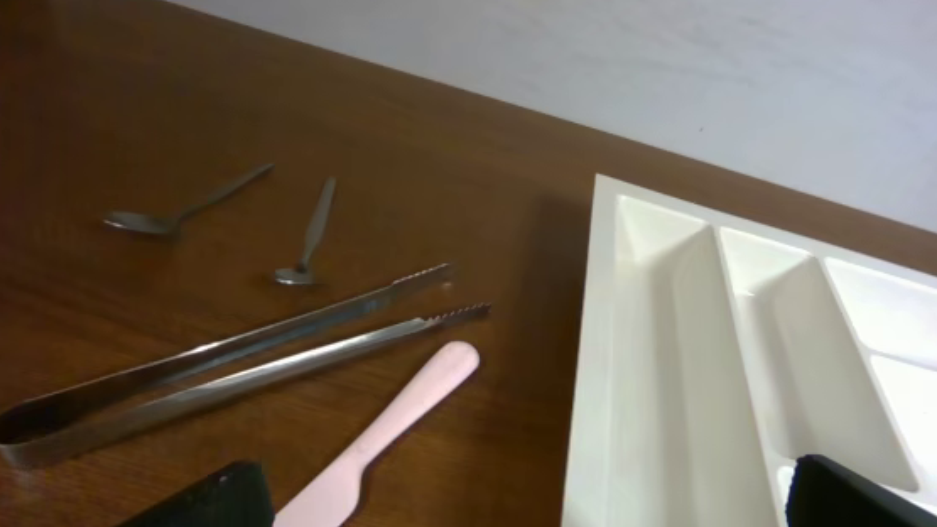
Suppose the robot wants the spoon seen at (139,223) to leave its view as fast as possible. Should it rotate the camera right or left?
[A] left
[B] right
B
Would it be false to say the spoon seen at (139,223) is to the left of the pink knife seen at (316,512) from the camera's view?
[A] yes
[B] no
B
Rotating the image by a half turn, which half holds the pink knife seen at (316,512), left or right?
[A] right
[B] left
A
